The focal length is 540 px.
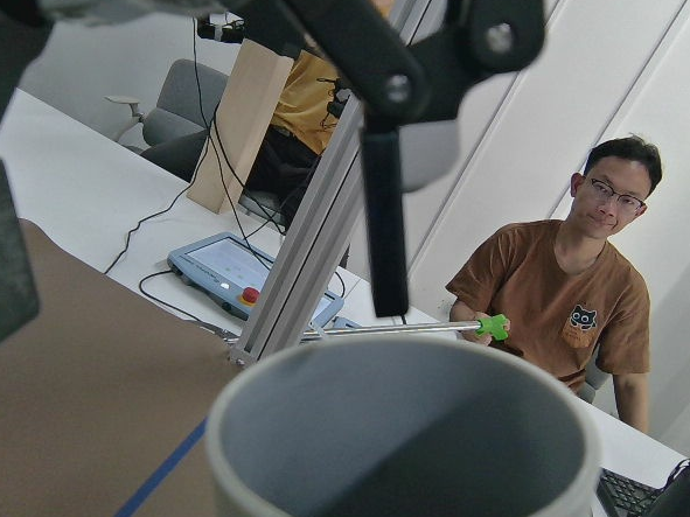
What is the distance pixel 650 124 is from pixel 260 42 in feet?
5.74

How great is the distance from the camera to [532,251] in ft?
5.00

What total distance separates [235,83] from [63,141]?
0.44 meters

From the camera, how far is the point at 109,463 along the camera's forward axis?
0.45 meters

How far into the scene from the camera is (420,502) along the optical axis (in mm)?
158

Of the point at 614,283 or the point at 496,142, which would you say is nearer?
the point at 614,283

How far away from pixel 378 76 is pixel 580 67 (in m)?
2.40

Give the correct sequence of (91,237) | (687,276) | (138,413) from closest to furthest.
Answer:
(138,413) → (91,237) → (687,276)

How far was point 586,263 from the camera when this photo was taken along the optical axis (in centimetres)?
148.5

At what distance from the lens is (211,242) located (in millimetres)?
1070

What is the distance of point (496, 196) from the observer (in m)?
2.39

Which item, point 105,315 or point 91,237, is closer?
point 105,315

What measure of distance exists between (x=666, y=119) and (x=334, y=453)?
2.47m

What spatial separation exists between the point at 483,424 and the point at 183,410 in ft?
1.48

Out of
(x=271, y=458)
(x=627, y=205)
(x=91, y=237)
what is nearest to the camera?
(x=271, y=458)

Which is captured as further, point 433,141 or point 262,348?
point 262,348

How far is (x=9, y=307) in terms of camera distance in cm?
11.3

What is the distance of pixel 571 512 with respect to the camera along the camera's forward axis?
103mm

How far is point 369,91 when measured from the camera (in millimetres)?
104

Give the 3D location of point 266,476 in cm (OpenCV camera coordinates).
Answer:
(-2.0, 5.6, 14.0)

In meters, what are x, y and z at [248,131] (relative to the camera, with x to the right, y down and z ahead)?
(-0.221, -0.291, 1.231)

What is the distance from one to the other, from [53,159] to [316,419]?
120.8 centimetres

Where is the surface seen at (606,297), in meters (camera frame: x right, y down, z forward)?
(0.727, 0.107, 1.503)
